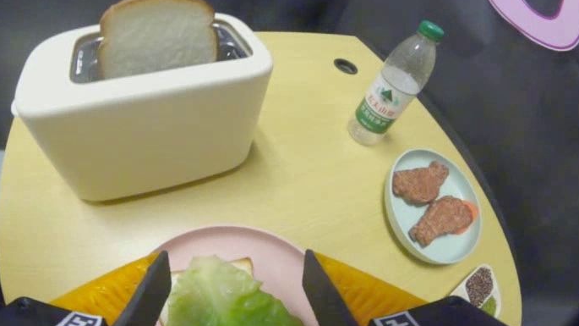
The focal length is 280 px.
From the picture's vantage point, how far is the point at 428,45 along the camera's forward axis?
269 millimetres

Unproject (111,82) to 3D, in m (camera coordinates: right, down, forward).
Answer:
(-0.118, -0.062, 0.151)

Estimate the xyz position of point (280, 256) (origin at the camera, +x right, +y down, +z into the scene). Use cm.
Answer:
(-0.7, 10.9, 26.5)

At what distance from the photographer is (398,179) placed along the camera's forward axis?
0.370m

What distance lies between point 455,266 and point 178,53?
1.536 feet

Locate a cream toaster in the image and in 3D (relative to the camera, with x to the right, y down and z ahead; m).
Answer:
[144, 116], at (-0.103, -0.038, 0.176)

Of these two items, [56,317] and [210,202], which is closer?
[56,317]

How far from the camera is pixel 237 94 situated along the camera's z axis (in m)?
0.208

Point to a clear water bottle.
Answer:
(396, 82)

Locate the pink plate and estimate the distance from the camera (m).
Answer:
(281,269), 0.263 m

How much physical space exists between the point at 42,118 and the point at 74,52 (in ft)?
0.279

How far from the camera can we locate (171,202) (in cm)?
28.4

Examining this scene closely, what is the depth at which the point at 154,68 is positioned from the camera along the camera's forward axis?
188mm

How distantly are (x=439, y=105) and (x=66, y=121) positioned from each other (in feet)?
2.274

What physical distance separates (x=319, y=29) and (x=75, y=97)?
0.790 meters

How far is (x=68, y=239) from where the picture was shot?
21.7 cm

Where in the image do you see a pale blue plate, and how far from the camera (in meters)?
(464, 245), 0.340 meters

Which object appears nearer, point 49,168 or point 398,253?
point 49,168

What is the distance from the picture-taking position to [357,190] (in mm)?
371

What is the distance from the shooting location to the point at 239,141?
10.96 inches

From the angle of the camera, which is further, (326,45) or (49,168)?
(326,45)
